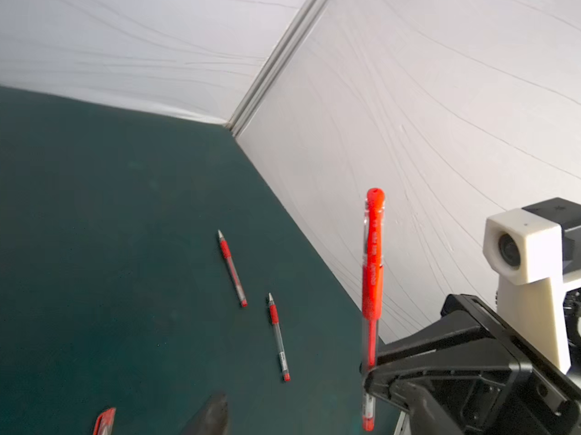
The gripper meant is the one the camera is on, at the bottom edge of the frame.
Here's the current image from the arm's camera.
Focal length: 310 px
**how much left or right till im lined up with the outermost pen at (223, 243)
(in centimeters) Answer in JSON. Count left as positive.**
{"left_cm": 15.4}

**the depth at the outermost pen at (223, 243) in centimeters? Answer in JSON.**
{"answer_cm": 50.3}

